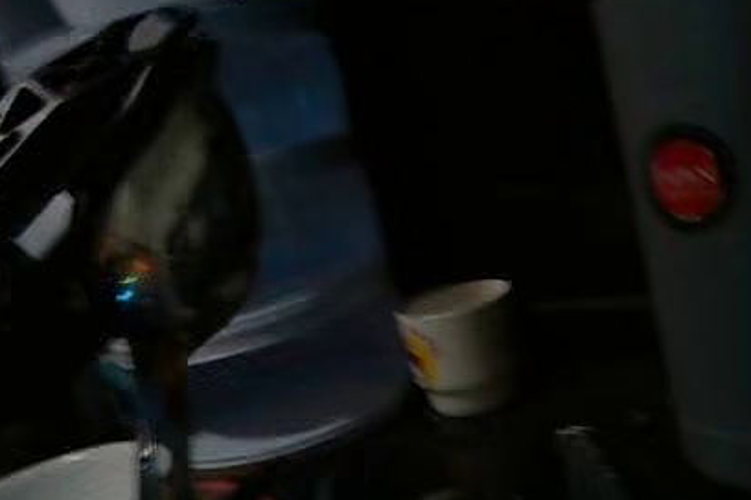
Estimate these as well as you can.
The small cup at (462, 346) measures 79 mm across.
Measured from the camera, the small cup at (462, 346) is 519 mm away.
